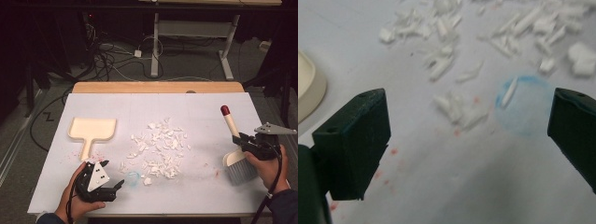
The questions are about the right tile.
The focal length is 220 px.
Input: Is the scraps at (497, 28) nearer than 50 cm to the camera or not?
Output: yes
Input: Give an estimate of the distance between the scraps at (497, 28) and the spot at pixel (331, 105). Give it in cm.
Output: 16.2
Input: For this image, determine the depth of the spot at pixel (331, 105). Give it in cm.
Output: 19.6
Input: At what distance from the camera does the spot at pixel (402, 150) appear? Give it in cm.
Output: 15.3
